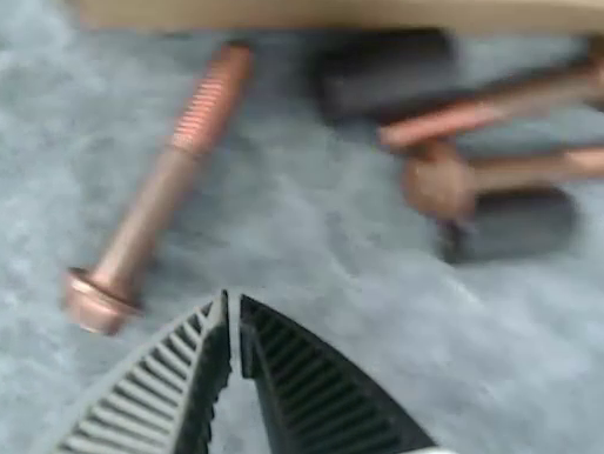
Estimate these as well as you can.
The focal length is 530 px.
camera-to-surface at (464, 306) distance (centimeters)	13.6
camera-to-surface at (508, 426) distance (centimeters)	14.1
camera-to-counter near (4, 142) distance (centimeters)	11.7
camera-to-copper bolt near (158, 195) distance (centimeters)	11.9
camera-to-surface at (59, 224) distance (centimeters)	12.0
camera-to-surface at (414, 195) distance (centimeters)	13.0
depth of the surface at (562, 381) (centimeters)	14.2
